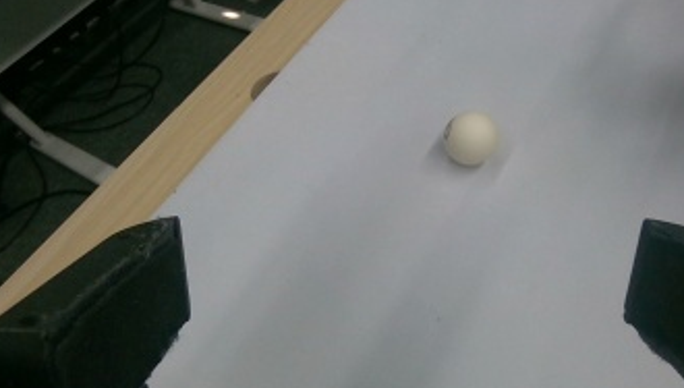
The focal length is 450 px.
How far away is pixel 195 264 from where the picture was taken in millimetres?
348

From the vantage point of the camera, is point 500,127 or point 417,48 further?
point 417,48

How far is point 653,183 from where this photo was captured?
0.306 metres

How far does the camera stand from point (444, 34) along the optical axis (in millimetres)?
434

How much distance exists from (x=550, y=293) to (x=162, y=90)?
155.5cm

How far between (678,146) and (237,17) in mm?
1627

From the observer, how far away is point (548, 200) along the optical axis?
0.317 meters

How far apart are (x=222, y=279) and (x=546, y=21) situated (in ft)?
1.205

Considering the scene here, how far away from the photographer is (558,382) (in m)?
0.252

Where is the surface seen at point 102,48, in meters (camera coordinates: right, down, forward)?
(-0.914, -0.555, 1.780)

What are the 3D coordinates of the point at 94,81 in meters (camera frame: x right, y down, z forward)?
(-0.891, -0.403, 1.676)

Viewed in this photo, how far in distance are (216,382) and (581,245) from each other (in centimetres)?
25.8

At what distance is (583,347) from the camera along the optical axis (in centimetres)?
25.9

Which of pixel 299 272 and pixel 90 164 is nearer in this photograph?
pixel 299 272

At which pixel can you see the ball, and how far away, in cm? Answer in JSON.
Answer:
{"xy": [469, 137], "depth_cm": 31.8}

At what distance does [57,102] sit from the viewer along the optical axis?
1.651 m

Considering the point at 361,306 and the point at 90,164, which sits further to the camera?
the point at 90,164

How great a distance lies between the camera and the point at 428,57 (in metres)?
0.421
